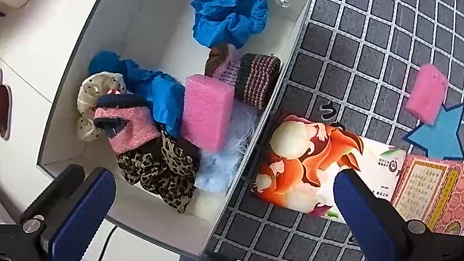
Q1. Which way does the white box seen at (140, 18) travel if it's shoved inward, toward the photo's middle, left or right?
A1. Right.

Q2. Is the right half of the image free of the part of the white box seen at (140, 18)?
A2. Yes.

